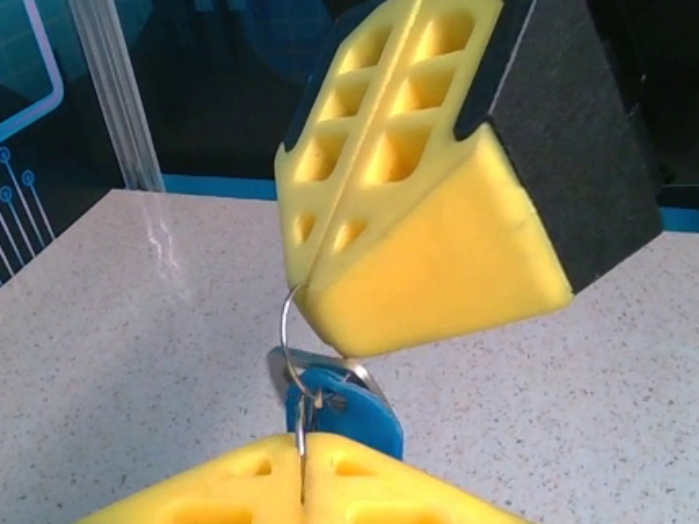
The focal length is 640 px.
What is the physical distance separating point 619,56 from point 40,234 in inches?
28.79

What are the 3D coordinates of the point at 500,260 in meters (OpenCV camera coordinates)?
(0.022, 0.000, 0.096)

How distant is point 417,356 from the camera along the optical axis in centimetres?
53.4

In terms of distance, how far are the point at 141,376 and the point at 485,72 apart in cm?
50.9

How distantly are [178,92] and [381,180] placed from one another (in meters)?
0.754

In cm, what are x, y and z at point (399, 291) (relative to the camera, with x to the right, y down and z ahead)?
(0.7, 0.4, 9.8)

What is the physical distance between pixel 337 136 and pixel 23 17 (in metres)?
0.697

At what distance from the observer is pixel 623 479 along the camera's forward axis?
0.428m

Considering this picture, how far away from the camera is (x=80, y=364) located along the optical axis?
0.561 m

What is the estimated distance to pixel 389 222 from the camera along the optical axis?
0.093 meters

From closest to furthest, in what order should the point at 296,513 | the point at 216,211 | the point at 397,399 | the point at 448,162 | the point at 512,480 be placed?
the point at 296,513 < the point at 448,162 < the point at 512,480 < the point at 397,399 < the point at 216,211

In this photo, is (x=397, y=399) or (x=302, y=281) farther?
(x=397, y=399)

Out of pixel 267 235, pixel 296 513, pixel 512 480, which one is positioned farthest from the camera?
pixel 267 235

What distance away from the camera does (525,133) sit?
0.305 ft

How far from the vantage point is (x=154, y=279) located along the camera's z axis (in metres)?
0.657

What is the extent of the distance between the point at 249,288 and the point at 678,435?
1.249 feet

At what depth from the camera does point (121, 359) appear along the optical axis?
1.839 feet

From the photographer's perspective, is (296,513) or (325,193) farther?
(325,193)

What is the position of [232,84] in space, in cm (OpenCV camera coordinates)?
(-14.3, -21.9, 76.3)

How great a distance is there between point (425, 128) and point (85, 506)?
1.449ft

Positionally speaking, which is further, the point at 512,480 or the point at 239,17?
the point at 239,17

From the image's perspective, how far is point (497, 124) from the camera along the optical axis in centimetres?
8.9

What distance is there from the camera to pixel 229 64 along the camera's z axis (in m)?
0.749
